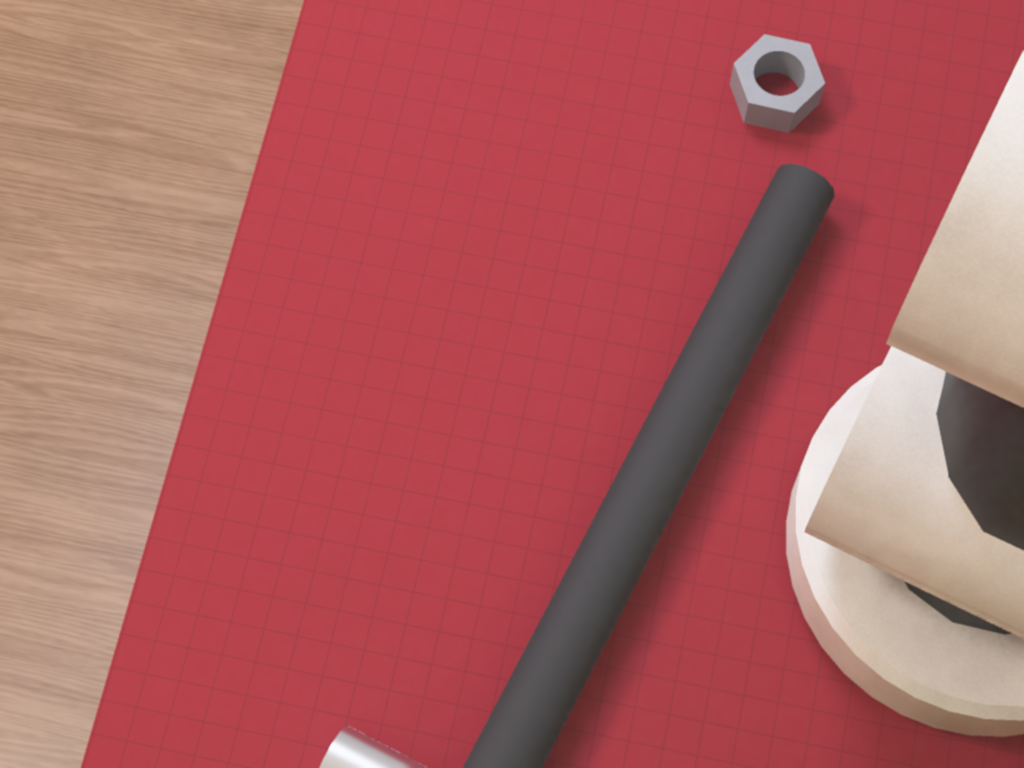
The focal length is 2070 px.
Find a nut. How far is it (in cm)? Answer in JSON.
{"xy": [782, 62], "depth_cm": 83.6}
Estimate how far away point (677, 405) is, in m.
0.764
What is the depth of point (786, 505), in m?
0.776
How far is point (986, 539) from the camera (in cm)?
63.9
